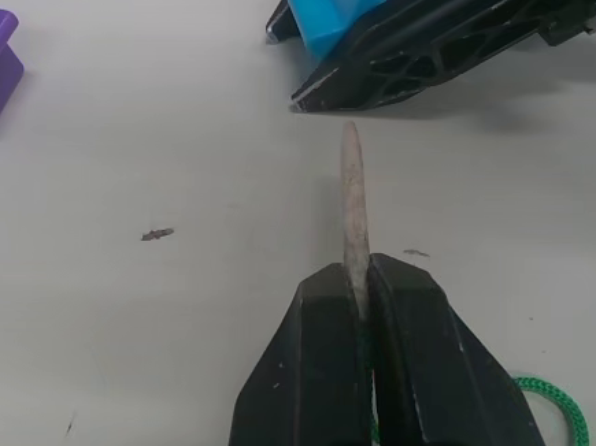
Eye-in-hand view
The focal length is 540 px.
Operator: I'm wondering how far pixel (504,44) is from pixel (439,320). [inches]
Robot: 3.9 in.
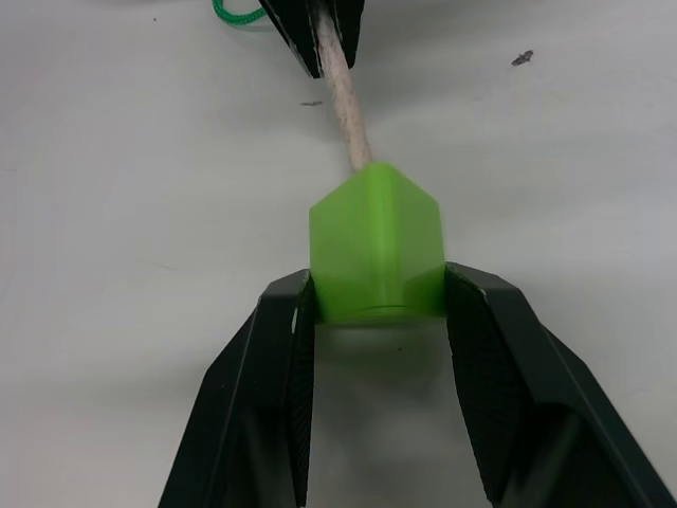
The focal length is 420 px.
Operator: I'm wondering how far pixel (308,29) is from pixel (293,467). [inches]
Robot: 3.5 in.
